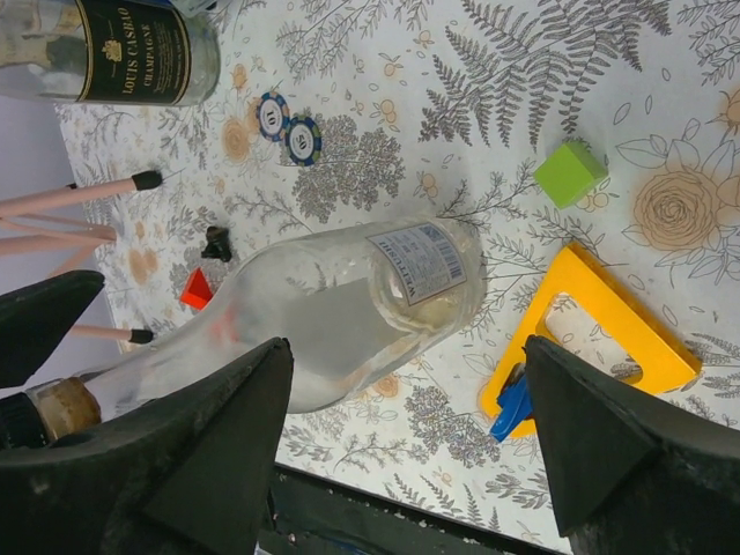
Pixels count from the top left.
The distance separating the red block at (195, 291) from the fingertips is 443 mm.
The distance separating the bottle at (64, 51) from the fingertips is 356 mm.
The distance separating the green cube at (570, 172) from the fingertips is 158 mm.
